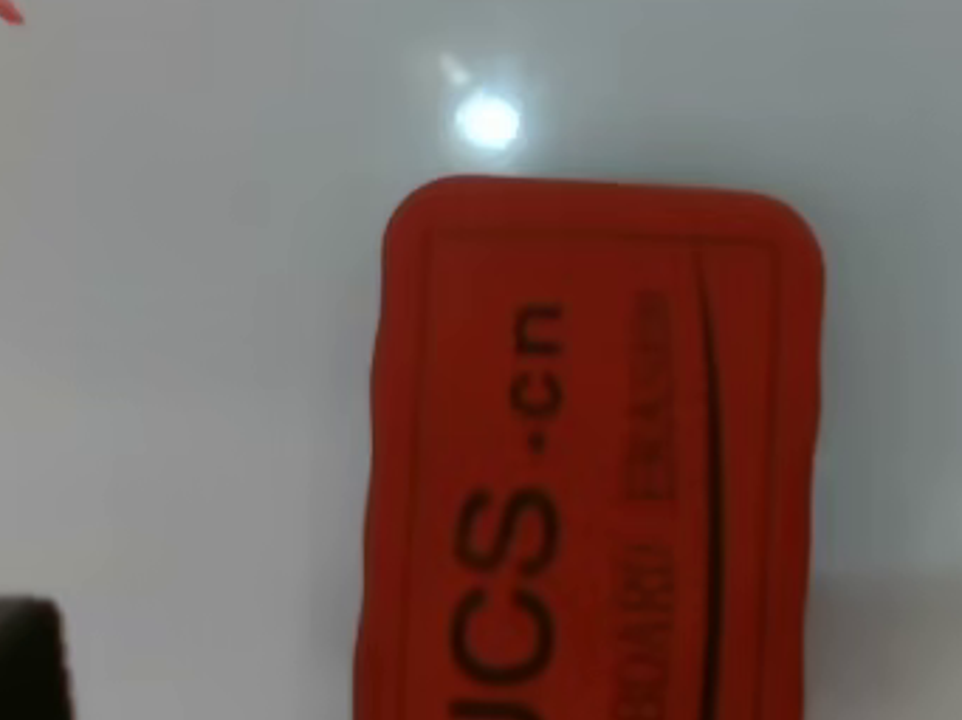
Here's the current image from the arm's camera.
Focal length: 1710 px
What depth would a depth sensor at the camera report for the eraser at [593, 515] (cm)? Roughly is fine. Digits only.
22
